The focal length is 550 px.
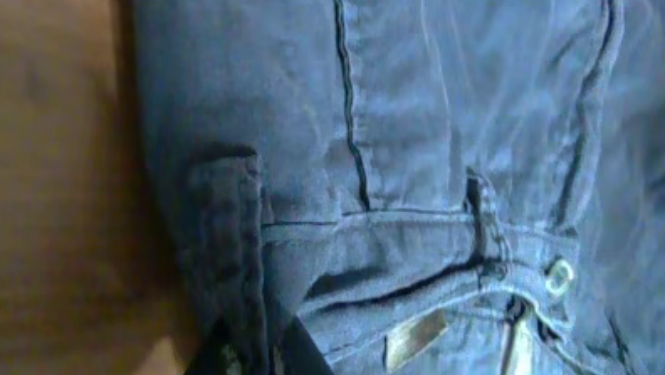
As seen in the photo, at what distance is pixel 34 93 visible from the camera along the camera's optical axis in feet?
0.27

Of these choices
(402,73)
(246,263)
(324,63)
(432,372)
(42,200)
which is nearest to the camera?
(42,200)

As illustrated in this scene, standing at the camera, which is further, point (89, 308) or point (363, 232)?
point (363, 232)

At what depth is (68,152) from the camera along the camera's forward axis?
3.42 inches

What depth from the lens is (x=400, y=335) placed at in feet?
0.57

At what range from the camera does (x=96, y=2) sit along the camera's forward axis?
0.09 metres

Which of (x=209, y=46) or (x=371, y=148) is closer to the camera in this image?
(x=209, y=46)

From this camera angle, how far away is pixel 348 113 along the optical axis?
0.15 metres

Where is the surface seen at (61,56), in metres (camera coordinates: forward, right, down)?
(0.085, -0.045, -0.022)

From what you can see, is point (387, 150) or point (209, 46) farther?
point (387, 150)

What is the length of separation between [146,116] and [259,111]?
28 mm

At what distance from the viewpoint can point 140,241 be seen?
0.326 ft

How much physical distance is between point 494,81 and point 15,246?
0.571 ft

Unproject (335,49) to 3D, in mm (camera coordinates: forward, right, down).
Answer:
(145, 0, -37)

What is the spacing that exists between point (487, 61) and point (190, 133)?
0.438 ft

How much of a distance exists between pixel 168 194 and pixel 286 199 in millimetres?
30

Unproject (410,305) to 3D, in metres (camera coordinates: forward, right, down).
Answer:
(0.173, 0.023, 0.035)

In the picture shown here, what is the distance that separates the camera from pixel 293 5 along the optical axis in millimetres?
130

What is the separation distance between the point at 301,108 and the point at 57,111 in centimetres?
6.0

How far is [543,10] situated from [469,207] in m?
0.09

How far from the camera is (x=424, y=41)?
17.3 centimetres

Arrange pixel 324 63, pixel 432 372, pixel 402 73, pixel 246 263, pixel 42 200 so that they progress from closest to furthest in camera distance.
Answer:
pixel 42 200 < pixel 246 263 < pixel 324 63 < pixel 402 73 < pixel 432 372

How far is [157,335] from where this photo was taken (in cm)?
10.5
